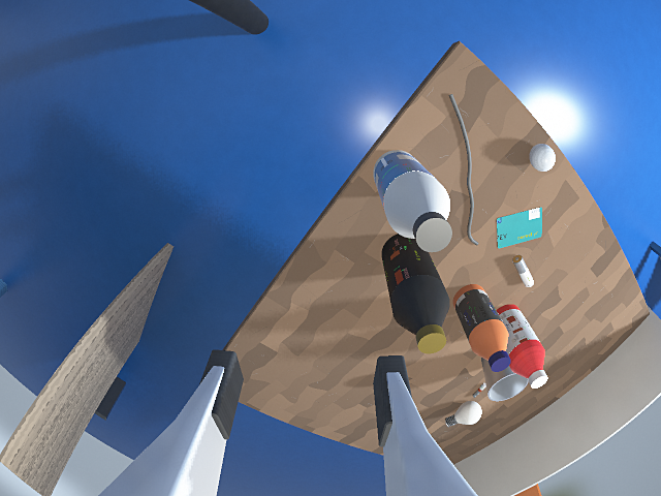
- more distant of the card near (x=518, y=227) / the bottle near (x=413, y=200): The card.
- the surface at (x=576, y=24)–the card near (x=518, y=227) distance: 1.190 m.
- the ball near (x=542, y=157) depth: 0.350 m.
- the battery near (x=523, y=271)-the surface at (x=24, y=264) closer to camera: The battery near (x=523, y=271).
